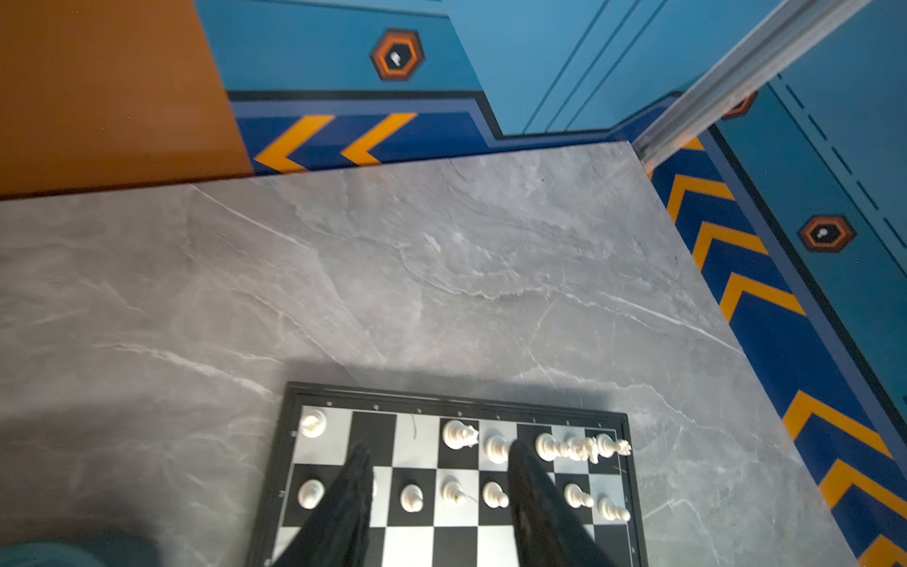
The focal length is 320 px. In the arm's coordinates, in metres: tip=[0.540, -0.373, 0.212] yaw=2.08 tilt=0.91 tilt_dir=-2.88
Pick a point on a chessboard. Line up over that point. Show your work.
Chessboard: at (417, 535)
Where the gripper would land: (369, 438)
Gap right in the image: about 0.038 m
Gap up in the image: about -0.060 m
Image right, in the arm's axes = (cos(yaw), sin(yaw)) = (cos(2.08), sin(2.08)) = (-0.487, 0.873)
Image up, in the arm's axes = (-sin(yaw), cos(yaw)) = (-0.873, -0.487)
Move = gap right * image right + gap up * image up = 0.038 * (-0.487, 0.873) + (-0.060) * (-0.873, -0.487) = (0.034, 0.062) m
Goal = tip + move = (0.540, -0.373) + (0.034, 0.062) = (0.574, -0.311) m
Distance to move = sqrt(0.034^2 + 0.062^2) = 0.071 m
Already lined up (within 0.02 m)? 0.071 >= 0.02, so no
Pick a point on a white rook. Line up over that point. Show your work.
White rook: at (313, 423)
Where the gripper would land: (369, 438)
Gap right in the image: about -0.043 m
Gap up in the image: about 0.010 m
Image right, in the arm's axes = (cos(yaw), sin(yaw)) = (cos(2.08), sin(2.08)) = (-0.487, 0.873)
Image up, in the arm's axes = (-sin(yaw), cos(yaw)) = (-0.873, -0.487)
Move = gap right * image right + gap up * image up = -0.043 * (-0.487, 0.873) + 0.010 * (-0.873, -0.487) = (0.012, -0.042) m
Goal = tip + move = (0.540, -0.373) + (0.012, -0.042) = (0.552, -0.415) m
Distance to move = sqrt(0.012^2 + (-0.042)^2) = 0.044 m
Already lined up (within 0.02 m)? 0.044 >= 0.02, so no
